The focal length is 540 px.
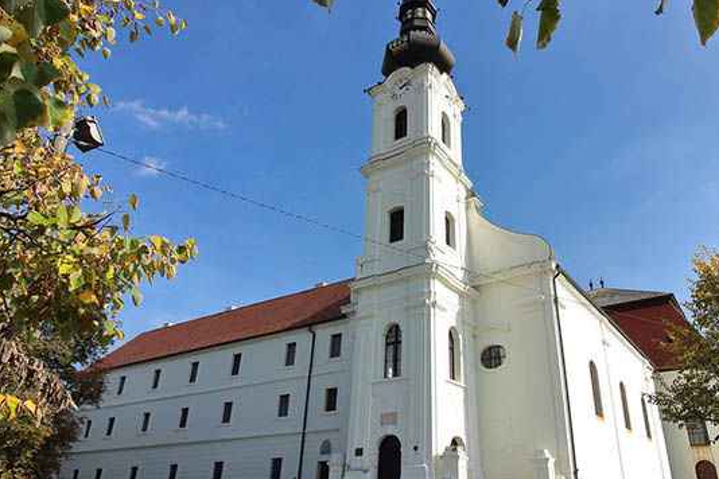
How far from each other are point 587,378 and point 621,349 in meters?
7.82

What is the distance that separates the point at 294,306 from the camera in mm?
34649

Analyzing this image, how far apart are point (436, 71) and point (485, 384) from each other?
14798mm

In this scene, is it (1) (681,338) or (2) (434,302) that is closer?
(1) (681,338)

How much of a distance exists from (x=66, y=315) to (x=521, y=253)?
20914 mm

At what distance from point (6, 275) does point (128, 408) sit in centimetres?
3662

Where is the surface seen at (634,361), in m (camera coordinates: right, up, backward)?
(16.94, -7.50, -30.98)

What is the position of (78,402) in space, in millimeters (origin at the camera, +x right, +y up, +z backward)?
(-13435, -8002, -27956)

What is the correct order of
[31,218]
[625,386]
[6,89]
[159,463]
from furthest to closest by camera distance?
[159,463]
[625,386]
[31,218]
[6,89]

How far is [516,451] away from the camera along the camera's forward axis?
63.5ft

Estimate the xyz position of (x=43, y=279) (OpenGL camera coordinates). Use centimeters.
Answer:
(-214, -28, -400)

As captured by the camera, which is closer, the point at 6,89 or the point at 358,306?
the point at 6,89

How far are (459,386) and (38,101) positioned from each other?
20.2 m

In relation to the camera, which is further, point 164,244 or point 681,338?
point 681,338

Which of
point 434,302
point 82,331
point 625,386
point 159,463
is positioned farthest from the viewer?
point 159,463

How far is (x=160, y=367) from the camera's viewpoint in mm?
36143

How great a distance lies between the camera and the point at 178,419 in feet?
109

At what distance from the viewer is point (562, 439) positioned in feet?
60.4

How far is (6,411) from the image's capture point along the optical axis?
2383 mm

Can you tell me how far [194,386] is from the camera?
33472mm

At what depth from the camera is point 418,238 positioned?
72.8ft

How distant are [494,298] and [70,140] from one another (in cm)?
1895

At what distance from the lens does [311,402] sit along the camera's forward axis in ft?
90.2
